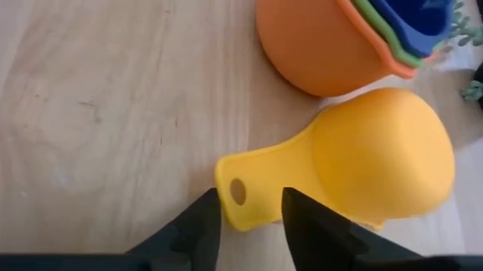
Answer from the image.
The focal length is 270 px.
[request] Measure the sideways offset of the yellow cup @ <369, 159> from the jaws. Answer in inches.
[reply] right 2.0
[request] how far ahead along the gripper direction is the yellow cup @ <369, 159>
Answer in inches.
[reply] 0.4
